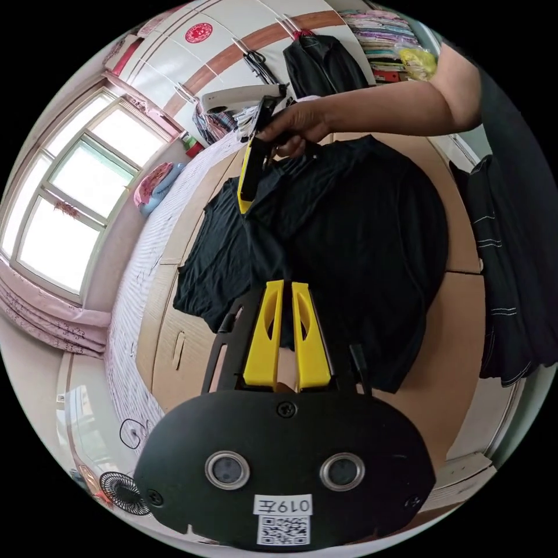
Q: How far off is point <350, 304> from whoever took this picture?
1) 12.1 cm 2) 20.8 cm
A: 2
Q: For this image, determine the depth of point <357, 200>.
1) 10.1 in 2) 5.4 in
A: 1
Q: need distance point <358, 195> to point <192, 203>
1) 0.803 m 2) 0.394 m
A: 1
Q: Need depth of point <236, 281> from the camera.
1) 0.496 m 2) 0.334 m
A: 2
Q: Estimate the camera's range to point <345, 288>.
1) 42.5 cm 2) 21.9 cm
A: 2
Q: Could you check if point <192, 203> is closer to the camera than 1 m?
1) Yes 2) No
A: 1
